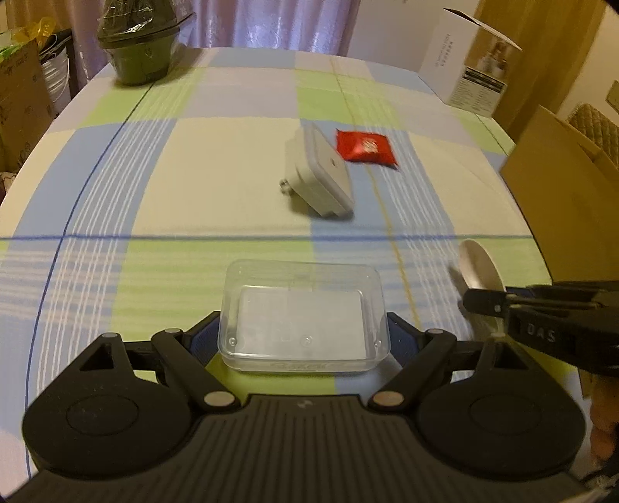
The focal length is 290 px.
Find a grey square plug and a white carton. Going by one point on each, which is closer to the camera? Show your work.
Grey square plug: pixel (321, 170), depth ≈ 19.8 cm
White carton: pixel (463, 70), depth ≈ 39.2 cm
Comparison: 19.8 < 39.2
Closer: grey square plug
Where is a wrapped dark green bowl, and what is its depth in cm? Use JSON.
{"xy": [139, 42], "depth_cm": 26.6}
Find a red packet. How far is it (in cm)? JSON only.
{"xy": [365, 149], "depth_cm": 28.5}
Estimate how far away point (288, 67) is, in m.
0.42
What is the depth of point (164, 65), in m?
0.33
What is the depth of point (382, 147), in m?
0.29
